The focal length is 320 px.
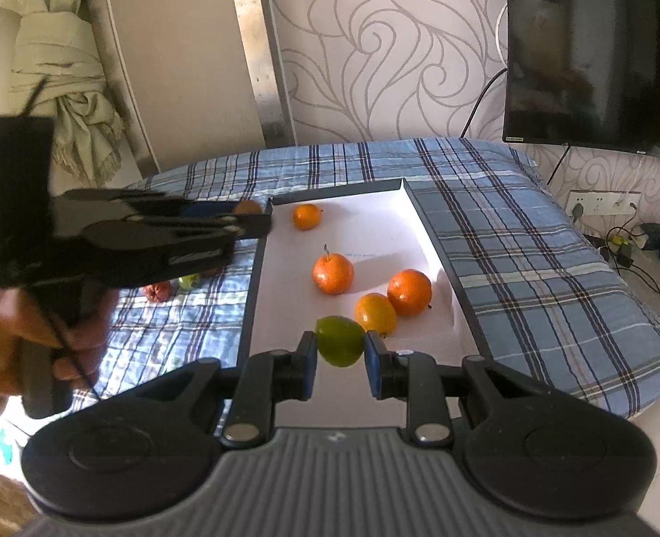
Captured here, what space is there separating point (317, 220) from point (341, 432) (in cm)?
35.9

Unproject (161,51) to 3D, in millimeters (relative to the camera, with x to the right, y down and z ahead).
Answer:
(-362, -455, 506)

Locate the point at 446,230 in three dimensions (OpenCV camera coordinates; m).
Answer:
(0.141, -0.045, 0.376)

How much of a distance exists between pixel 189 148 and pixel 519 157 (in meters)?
0.713

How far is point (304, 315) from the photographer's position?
30.4cm

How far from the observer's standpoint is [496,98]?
0.599m

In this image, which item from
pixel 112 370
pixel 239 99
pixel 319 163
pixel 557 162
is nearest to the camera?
pixel 112 370

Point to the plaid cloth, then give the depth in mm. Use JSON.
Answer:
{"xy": [508, 253], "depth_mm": 332}

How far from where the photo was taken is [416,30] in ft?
1.702

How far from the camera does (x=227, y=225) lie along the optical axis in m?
0.185

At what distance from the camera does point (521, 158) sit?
528 mm

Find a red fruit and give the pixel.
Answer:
(157, 291)

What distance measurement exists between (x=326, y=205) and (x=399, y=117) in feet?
1.276

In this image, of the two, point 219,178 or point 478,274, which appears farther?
point 219,178

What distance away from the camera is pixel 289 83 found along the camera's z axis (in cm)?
61.7

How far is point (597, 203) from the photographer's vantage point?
741 millimetres

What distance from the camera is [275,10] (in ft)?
1.642

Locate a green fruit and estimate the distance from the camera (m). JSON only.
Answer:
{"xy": [340, 340], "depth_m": 0.144}

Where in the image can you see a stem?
(326,250)

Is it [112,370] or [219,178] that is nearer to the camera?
[112,370]

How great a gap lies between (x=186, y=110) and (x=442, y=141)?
0.542 metres
